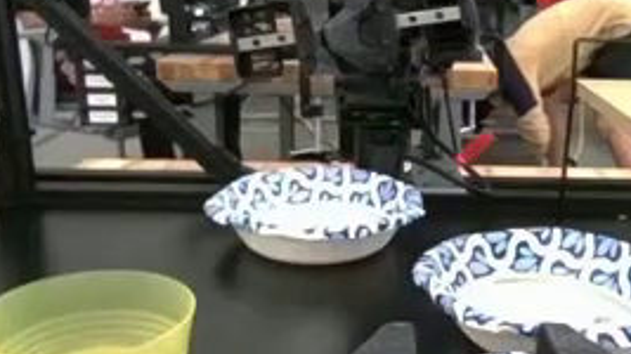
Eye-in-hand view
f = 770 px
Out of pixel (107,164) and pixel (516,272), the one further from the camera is pixel (107,164).
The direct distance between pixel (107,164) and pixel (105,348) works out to 43.6 cm.
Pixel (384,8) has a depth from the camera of 55.2 cm.
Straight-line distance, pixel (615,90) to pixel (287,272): 29.7 cm.
